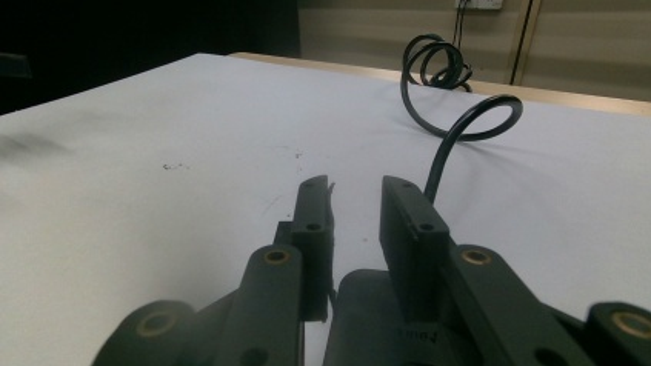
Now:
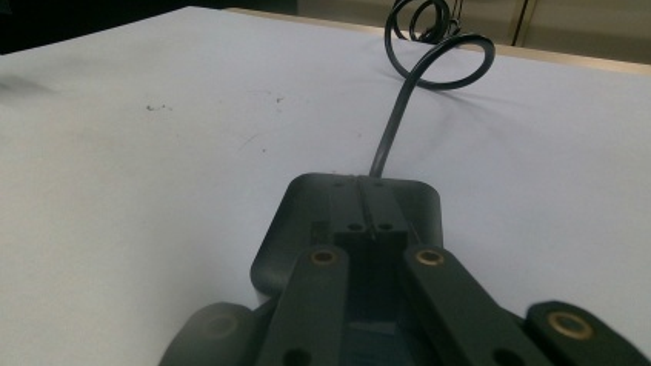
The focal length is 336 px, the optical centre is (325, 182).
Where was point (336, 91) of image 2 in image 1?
[355, 144]
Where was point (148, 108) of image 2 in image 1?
[165, 167]
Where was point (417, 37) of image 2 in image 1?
[429, 81]
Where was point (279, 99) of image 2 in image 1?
[298, 154]
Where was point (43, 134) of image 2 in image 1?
[59, 200]
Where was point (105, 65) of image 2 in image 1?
[119, 119]
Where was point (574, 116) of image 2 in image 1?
[606, 167]
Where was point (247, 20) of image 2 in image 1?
[256, 67]
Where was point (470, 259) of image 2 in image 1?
hidden
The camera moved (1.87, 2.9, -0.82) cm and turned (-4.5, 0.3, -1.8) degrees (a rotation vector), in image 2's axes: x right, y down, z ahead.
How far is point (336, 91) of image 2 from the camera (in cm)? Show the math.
Match in image 1: (355, 144)
Lens distortion: small
With the camera's turn undone = (355, 144) rotated by (4.5, -0.3, 1.8) degrees = (355, 118)
Shift in y = 118 - 91 = 27 px
Pixels from centre = 118 - 182 = -64 px
Depth = (focal length * move down - pixels from centre * move ahead) / shift = (336 * 2.9 - (-64) * (-0.82)) / 27 = (974.4 - 52.48) / 27 = 921.92 / 27 = 34.1 cm
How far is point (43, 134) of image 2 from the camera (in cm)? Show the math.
Match in image 1: (59, 200)
Lens distortion: small
With the camera's turn undone = (59, 200) rotated by (4.5, -0.3, 1.8) degrees = (56, 165)
Shift in y = 165 - 134 = 31 px
Pixels from centre = 165 - 182 = -17 px
Depth = (focal length * move down - pixels from centre * move ahead) / shift = (336 * 2.9 - (-17) * (-0.82)) / 31 = (974.4 - 13.94) / 31 = 960.46 / 31 = 31.0 cm
